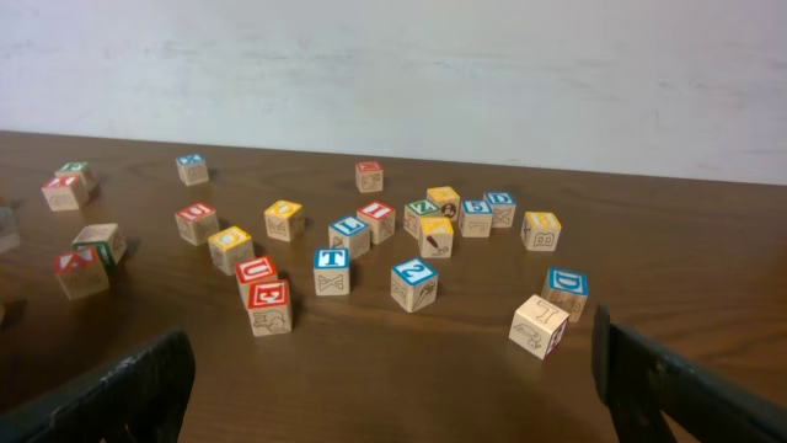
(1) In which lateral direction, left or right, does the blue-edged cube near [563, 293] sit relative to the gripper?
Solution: right
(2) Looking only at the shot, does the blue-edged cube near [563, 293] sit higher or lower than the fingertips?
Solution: higher
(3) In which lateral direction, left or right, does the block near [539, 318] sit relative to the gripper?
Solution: right
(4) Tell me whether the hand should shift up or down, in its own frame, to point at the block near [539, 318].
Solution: down
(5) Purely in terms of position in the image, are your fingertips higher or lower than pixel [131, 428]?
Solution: higher
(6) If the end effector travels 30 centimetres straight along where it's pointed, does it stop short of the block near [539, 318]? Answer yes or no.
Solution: no
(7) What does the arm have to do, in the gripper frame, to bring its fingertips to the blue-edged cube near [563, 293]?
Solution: right 14.0 centimetres, then down 11.7 centimetres, then forward 19.8 centimetres
